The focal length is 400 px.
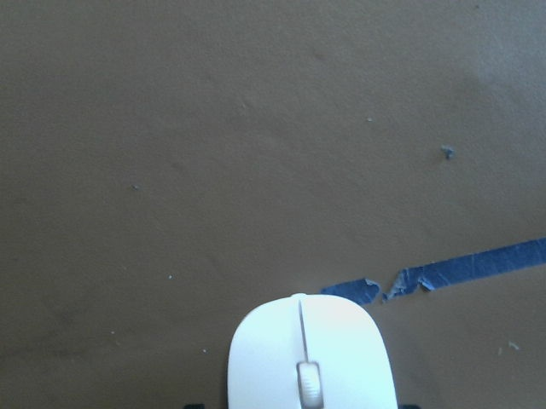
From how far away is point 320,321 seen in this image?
13.7 centimetres

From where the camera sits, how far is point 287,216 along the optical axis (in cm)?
15.2

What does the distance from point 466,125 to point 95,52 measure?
0.143 m

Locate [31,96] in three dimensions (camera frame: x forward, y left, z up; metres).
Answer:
(0.152, 0.093, 0.042)

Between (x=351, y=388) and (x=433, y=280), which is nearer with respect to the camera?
(x=351, y=388)

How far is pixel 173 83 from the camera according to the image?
15.1 cm

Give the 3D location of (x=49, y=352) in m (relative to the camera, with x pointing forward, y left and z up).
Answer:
(0.155, 0.088, -0.057)

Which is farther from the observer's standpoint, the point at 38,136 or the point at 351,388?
the point at 38,136

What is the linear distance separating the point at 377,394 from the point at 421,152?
88 millimetres

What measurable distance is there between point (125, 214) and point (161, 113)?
41 mm

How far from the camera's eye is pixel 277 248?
15.2 cm

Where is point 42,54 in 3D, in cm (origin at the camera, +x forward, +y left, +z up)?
(15.1, 8.8, 5.8)

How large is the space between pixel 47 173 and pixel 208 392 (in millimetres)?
105

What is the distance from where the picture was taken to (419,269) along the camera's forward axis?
5.97 inches

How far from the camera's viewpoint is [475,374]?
0.502 feet

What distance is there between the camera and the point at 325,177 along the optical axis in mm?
151

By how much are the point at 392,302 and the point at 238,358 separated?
62mm

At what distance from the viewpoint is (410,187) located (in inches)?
5.93

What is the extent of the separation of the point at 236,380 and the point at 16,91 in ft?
0.444

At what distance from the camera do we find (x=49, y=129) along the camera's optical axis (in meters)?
0.152
